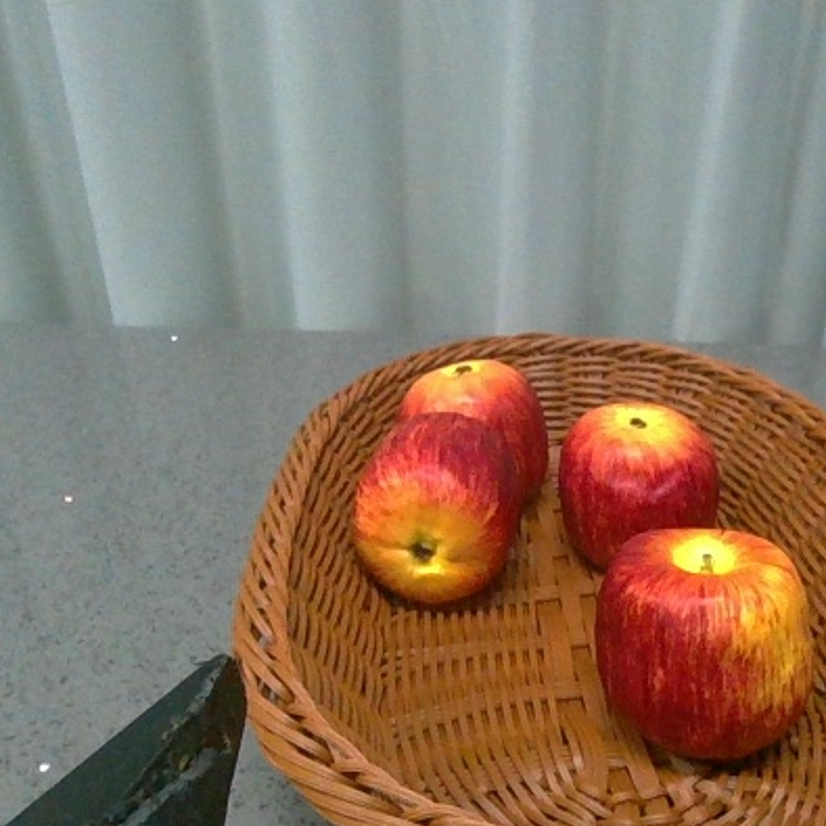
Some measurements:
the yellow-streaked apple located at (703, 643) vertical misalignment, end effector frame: Down: 8.5 cm
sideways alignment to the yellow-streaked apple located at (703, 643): Right: 4.7 cm
